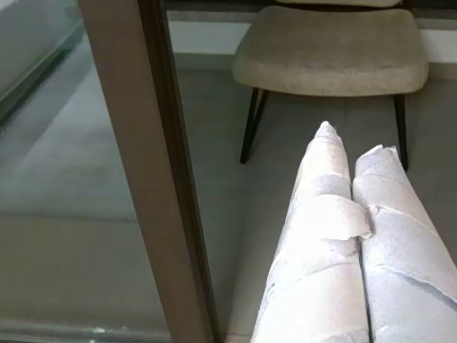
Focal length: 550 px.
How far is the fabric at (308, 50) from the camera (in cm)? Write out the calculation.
Real span ≈ 61.3 cm
Opposite edges: (238, 49), (425, 54)
Span in the image = √((425 - 238)² + (54 - 49)²) = 187 px
Distance from the camera = focal length · real span / span in the image = 550 · 61.3 / 187 = 180.3 cm
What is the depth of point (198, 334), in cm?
124.6
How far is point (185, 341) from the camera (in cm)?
127.0
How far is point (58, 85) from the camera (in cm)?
83.6
